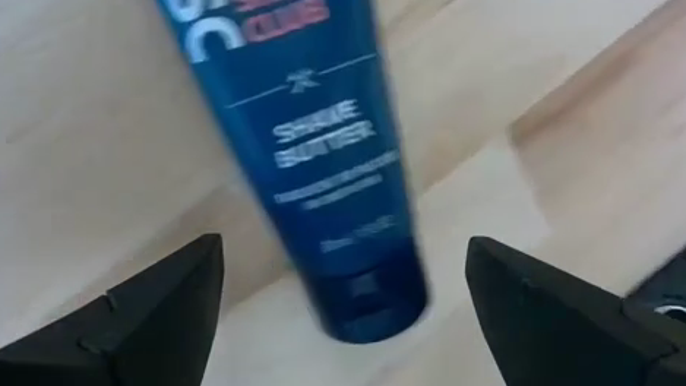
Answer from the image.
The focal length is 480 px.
Distance of the spot at 141,18 from the lens?
Answer:
8.7cm.
please estimate depth for the spot at 212,73
Answer:
8.0cm.
need distance the spot at 449,89 to the spot at 29,240
Answer:
10.3cm.
What distance separates the spot at 338,132 from the spot at 141,18?
Answer:
4.4cm.
Looking at this photo, what's the depth of the spot at 449,89?
Answer:
12.2cm.
How far is the spot at 424,375 from the spot at 212,73?
Answer:
12.4cm.
is the spot at 296,334 closer than 9.2cm to the camera
(Y/N)
Answer:
N.
